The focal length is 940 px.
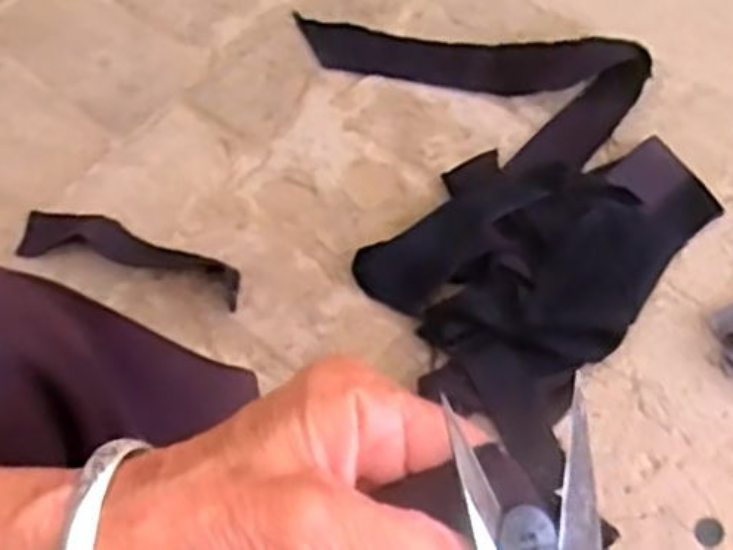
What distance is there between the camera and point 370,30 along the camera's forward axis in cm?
99.8

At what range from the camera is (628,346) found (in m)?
0.788

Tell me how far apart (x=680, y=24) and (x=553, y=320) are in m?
0.414

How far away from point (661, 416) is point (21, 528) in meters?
0.607

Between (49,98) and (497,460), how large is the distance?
847 mm

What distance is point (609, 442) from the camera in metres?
0.751

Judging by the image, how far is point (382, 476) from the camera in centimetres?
26.5

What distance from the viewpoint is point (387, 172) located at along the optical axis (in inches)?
35.55

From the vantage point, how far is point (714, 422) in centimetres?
75.2

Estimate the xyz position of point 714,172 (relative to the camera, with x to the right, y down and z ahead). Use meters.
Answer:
(0.330, -0.097, 0.872)

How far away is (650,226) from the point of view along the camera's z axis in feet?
2.675

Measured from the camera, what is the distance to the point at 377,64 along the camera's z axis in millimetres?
976

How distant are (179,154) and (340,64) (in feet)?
0.631

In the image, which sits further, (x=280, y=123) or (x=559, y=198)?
(x=280, y=123)

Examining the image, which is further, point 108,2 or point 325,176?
point 108,2

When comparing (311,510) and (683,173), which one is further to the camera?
(683,173)

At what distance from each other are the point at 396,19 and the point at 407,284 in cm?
33.9

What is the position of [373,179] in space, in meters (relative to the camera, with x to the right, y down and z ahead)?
(0.006, -0.091, 0.899)

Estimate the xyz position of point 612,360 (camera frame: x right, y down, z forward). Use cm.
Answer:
(20.8, 7.2, 78.1)

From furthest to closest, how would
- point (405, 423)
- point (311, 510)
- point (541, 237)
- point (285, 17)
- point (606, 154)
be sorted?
point (285, 17)
point (606, 154)
point (541, 237)
point (405, 423)
point (311, 510)

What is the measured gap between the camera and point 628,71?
0.887m

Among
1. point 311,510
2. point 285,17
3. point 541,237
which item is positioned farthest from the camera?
point 285,17

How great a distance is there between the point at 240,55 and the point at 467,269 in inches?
14.59
